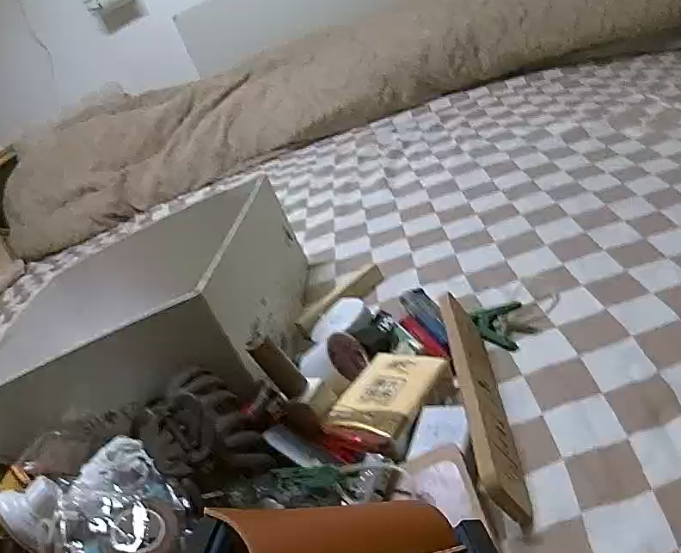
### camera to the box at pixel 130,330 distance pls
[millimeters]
It's about 325 mm away.

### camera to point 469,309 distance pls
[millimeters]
It's about 405 mm away.

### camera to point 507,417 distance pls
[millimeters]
It's about 293 mm away.

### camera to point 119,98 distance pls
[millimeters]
It's about 1272 mm away.

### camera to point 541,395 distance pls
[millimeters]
It's about 297 mm away.

